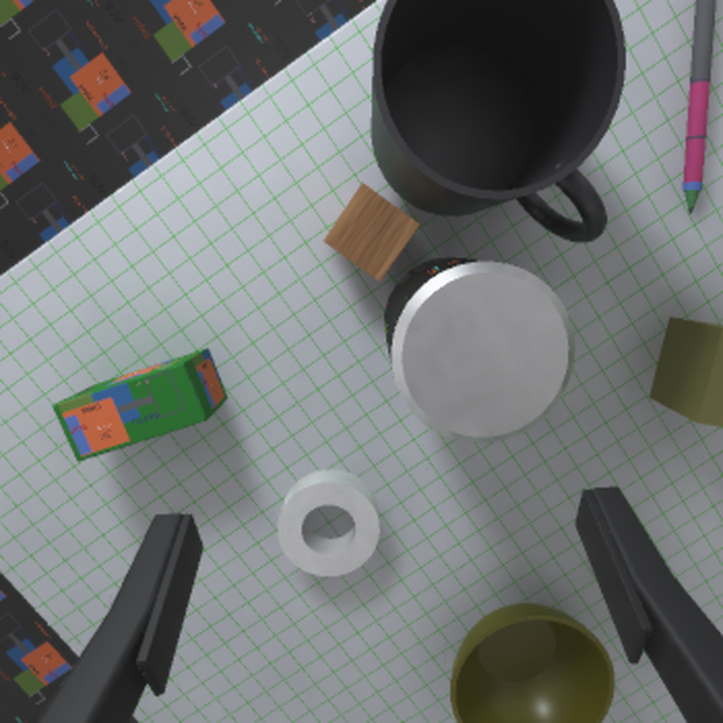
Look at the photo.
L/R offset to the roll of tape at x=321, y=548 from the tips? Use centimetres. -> I'd say 3.6 centimetres to the left.
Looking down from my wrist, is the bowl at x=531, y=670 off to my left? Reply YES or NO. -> NO.
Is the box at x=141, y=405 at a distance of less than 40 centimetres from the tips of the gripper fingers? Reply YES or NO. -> YES.
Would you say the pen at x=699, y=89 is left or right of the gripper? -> Right.
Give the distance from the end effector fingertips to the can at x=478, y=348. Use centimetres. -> My estimate: 10.3 centimetres.
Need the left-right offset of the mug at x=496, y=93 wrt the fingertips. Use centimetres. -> Looks like 6.9 centimetres to the right.
